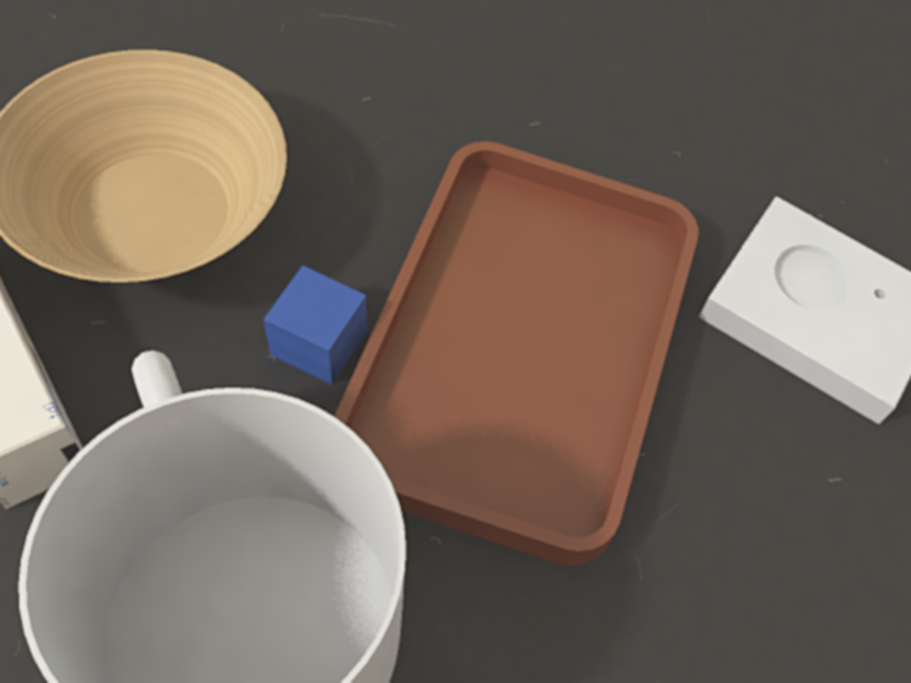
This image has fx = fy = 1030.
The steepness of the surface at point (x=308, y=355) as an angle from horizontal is 90°.
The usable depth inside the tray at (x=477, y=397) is 1.0 centimeters.
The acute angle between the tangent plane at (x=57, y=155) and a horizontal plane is 53°.
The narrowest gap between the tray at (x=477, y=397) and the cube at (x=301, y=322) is 0.5 centimeters.
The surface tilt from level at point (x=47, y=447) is 90°.
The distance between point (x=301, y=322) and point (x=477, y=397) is 6.3 centimeters.
